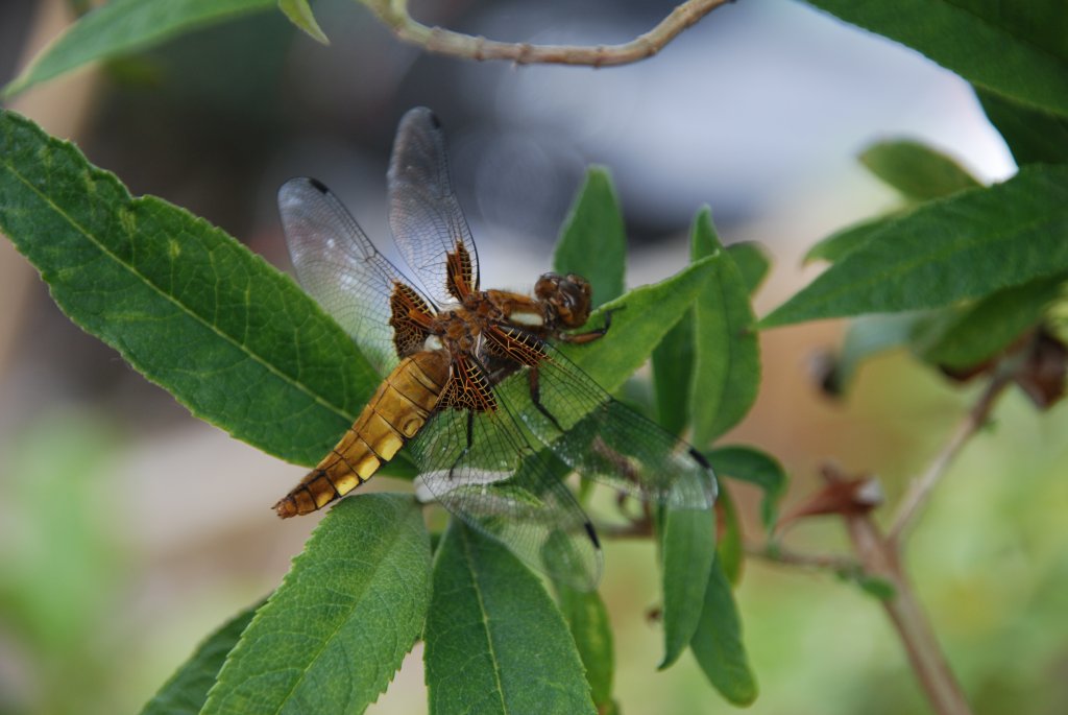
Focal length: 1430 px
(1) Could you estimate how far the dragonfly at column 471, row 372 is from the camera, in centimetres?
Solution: Roughly 16.9 centimetres.
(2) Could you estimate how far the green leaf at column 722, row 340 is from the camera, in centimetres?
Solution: Roughly 16.5 centimetres.
